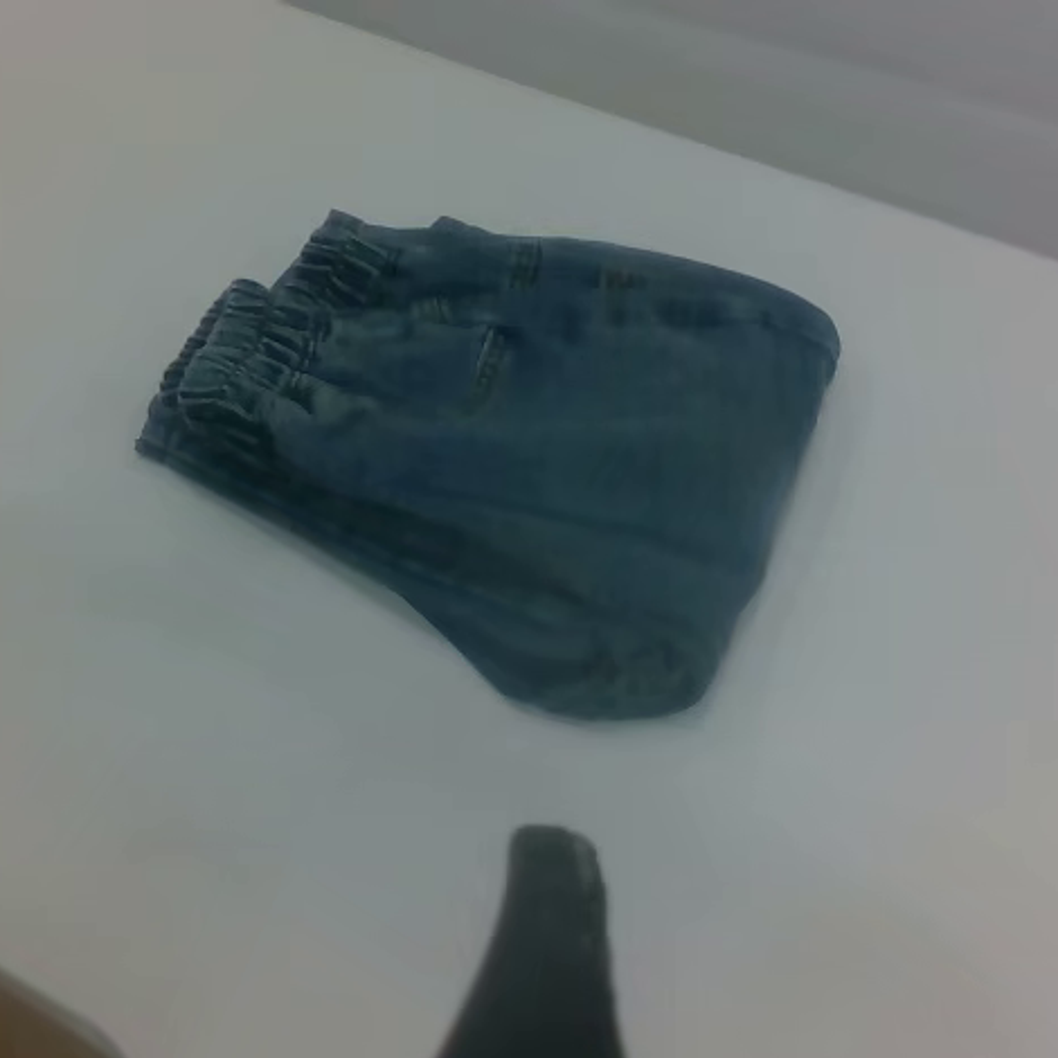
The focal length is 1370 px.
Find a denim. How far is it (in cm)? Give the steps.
Position in the image: (548, 437)
Edges: (194, 334), (772, 537)
Size in pixels = sqrt((772 - 194)**2 + (537 - 334)**2) = 613 px
True size ~ 25.5 cm
Distance = focal length * true size / size in pixels = 1370 * 25.5 / 613 = 57.0 cm
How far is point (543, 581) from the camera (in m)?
0.504
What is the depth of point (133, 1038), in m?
0.409
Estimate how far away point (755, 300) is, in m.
0.565
